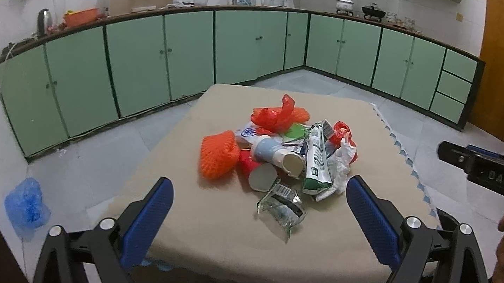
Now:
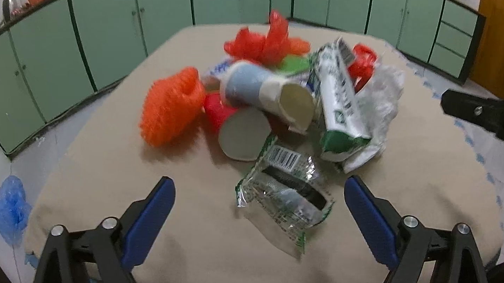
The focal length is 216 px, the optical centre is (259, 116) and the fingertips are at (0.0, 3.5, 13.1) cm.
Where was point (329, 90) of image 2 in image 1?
[311, 156]
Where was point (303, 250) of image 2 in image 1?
[289, 237]
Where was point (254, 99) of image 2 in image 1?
[270, 160]
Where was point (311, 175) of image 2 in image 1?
[296, 199]
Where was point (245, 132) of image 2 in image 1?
[263, 176]
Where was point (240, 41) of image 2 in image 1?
[262, 117]
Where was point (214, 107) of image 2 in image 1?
[246, 159]
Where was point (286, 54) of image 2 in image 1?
[292, 123]
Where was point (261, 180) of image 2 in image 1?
[270, 200]
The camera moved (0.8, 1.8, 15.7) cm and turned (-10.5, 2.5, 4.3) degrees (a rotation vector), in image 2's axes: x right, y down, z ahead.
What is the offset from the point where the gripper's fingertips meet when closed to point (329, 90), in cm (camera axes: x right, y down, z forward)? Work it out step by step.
Same point in image 1: (311, 156)
Lens distortion: small
Without the rotation = (311, 156) rotated by (10.5, -2.5, -4.3) degrees = (302, 112)
Disparity in x = 302 - 329 = -27 px
Pixels from centre = 302 - 259 = 43 px
Depth = (focal length * move right - pixels from centre * move ahead) / disparity = (216 * 0.8 - 43 * 15.7) / (-27) = (172.8 - 675.1) / (-27) = -502.3 / (-27) = 18.6 cm
Right of the camera ~ 6.3 cm
Down from the camera ~ -2.3 cm
Offset = (right, down, depth) - fingertips = (6.3, -2.3, 18.6) - (0.0, 3.5, 13.1) = (6.3, -5.8, 5.5) cm
Between the fingers? no
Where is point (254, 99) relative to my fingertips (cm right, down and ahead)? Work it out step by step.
Same point in image 1: (270, 160)
Lens distortion: small
Without the rotation = (270, 160) rotated by (10.5, -2.5, -4.3) degrees = (262, 119)
Disparity in y = 119 - 99 = 20 px
Pixels from centre = 119 - 116 = 3 px
Depth = (focal length * move down - pixels from centre * move ahead) / disparity = (216 * 1.8 - 3 * 15.7) / 20 = (388.8 - 47.1) / 20 = 341.7 / 20 = 17.1 cm
Right of the camera = (x - centre x) * depth / focal length = (254 - 259) * 17.1 / 216 = -0.4 cm
Down from the camera = (y - centre y) * depth / focal length = (99 - 116) * 17.1 / 216 = -1.3 cm
Offset = (right, down, depth) - fingertips = (-0.4, -1.3, 17.1) - (0.0, 3.5, 13.1) = (-0.4, -4.8, 4.0) cm
Between the fingers? no
